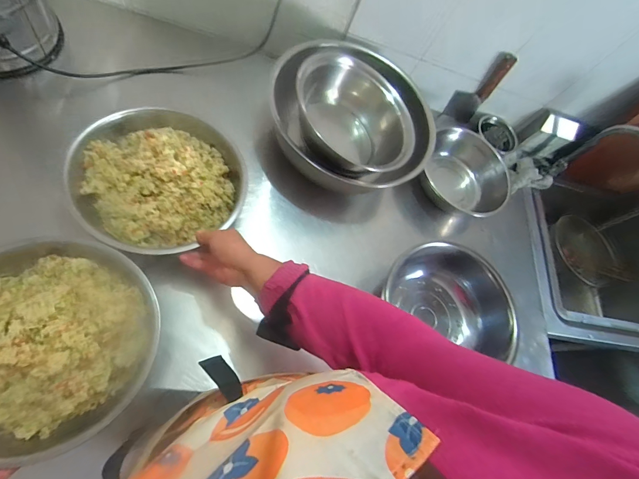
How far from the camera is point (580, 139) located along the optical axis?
3.074 ft

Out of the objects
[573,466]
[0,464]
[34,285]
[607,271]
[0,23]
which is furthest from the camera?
[607,271]

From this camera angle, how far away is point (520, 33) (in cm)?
80.4

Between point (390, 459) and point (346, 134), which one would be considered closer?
point (390, 459)

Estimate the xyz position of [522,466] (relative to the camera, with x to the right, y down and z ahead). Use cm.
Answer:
(10.7, 11.9, 17.8)

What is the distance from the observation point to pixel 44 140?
779mm

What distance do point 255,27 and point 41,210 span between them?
666 millimetres

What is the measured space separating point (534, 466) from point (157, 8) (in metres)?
1.014

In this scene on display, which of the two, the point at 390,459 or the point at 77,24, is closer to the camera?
the point at 390,459

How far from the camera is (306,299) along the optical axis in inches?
16.79

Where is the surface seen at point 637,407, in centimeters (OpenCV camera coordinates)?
(123.7, 65.3, 131.7)

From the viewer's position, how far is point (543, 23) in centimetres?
75.2

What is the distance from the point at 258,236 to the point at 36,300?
39.4cm

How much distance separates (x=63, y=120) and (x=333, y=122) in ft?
2.296

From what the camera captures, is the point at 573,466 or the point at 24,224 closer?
the point at 573,466

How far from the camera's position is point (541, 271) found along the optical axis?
0.862 m

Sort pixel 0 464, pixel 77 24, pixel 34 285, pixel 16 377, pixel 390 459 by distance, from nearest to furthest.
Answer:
pixel 390 459 → pixel 0 464 → pixel 16 377 → pixel 34 285 → pixel 77 24

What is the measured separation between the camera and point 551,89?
2.843 ft

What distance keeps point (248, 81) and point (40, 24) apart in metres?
0.419

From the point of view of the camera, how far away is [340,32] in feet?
2.573

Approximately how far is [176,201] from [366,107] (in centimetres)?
41.5

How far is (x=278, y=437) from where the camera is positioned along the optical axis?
0.775 ft

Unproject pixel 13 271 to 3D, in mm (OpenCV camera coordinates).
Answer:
(-462, 48, 509)
